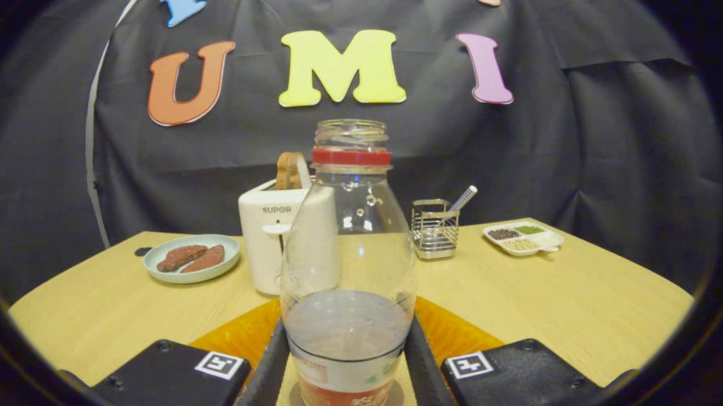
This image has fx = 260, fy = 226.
Question: depth of the point at 324,30
Answer in a sentence.
Answer: From the viewpoint of this photo, the point at 324,30 is 58.8cm away.

Question: How far back from the lens is the point at 398,278? Answer in a sentence.
Answer: From where the picture was taken, the point at 398,278 is about 9.5cm away.

Question: Which one is closer to the lens, the point at 134,240 or the point at 226,75, in this image? Answer in a sentence.
Answer: In the comparison between the point at 134,240 and the point at 226,75, the closer to the camera is the point at 134,240.

Question: Tell me the distance from the viewpoint to the point at 178,140. Answer in a sentence.
Answer: Relative to the camera, the point at 178,140 sits at a depth of 59.4cm.

Question: In this image, which is closer: the point at 469,88 or the point at 192,329? Answer in a sentence.
Answer: In the depth comparison of the point at 469,88 and the point at 192,329, the closer one is the point at 192,329.

